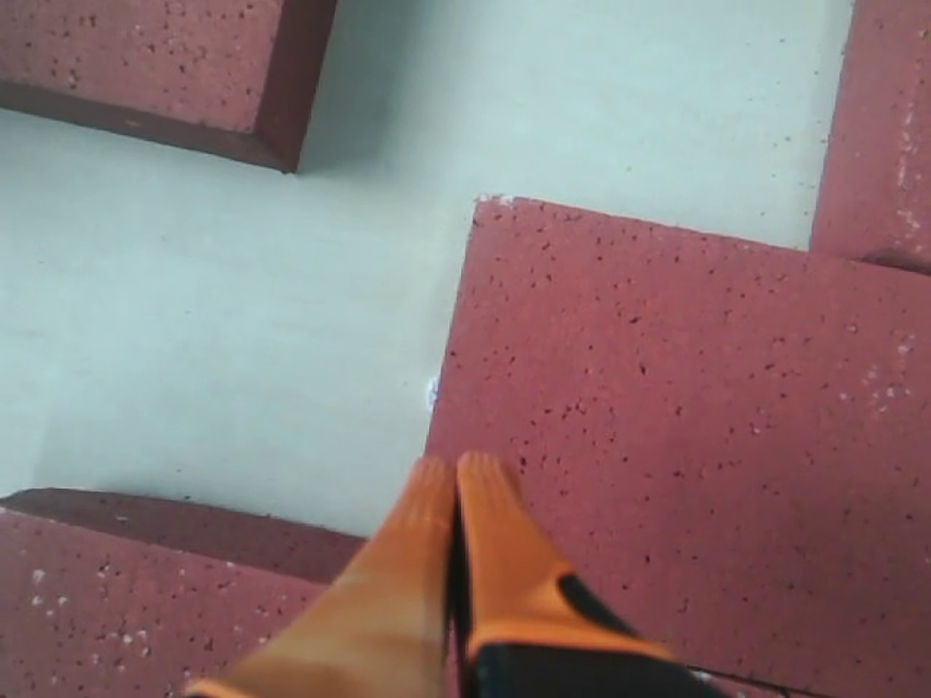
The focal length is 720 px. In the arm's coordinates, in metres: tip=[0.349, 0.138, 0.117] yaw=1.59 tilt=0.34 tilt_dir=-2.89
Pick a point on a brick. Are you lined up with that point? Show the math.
Brick: pixel (706, 403)
Spot straight below the gripper: (479, 423)
Gap right in the image ~ 0.063 m
Gap up in the image ~ 0.008 m
Image right, in the arm's axes = (cos(yaw), sin(yaw)) = (cos(1.59), sin(1.59)) = (-0.019, 1.000)
Image up, in the arm's axes = (-sin(yaw), cos(yaw)) = (-1.000, -0.019)
Move = gap right * image right + gap up * image up = 0.063 * (-0.019, 1.000) + 0.008 * (-1.000, -0.019) = (-0.009, 0.063) m
Goal = tip + move = (0.349, 0.138) + (-0.009, 0.063) = (0.340, 0.201) m
Distance to move = sqrt((-0.009)**2 + 0.063**2) = 0.064 m
Lined up (within 0.02 m)? 0.064 >= 0.02, so no
